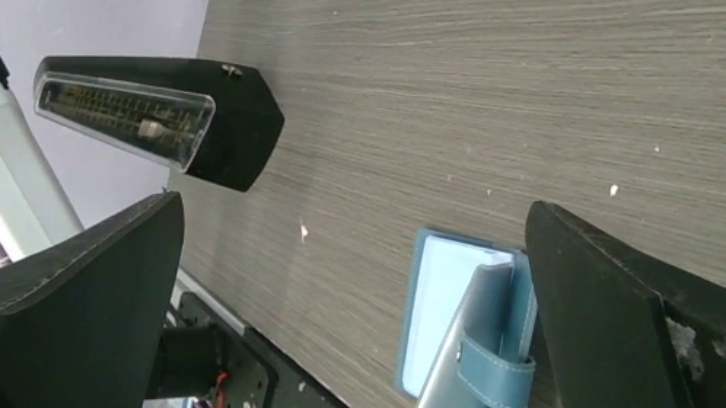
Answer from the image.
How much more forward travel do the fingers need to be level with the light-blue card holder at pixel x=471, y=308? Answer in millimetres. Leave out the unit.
53
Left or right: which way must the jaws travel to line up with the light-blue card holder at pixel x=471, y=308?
right
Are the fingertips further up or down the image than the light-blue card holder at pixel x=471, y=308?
up
